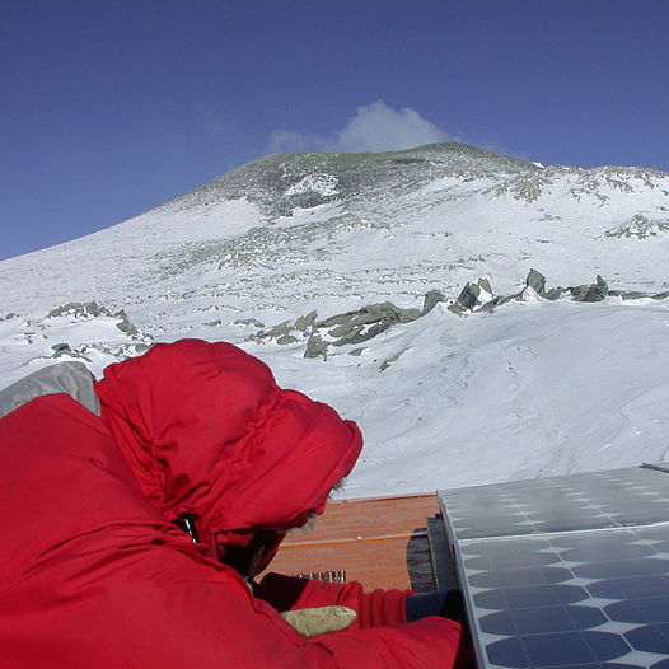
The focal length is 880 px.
the tan glove depth estimate: 53 inches
the spot at pixel (1, 567) distance to camera: 37 inches
the spot at pixel (74, 603) z-depth: 37 inches
Euclidean the tan glove at (321, 620)–the spot at pixel (1, 567): 21 inches
the spot at pixel (211, 640) distance to camera: 37 inches
the spot at pixel (137, 607) observed depth: 37 inches
real distance the spot at pixel (74, 603) to the spot at pixel (211, 640): 6 inches
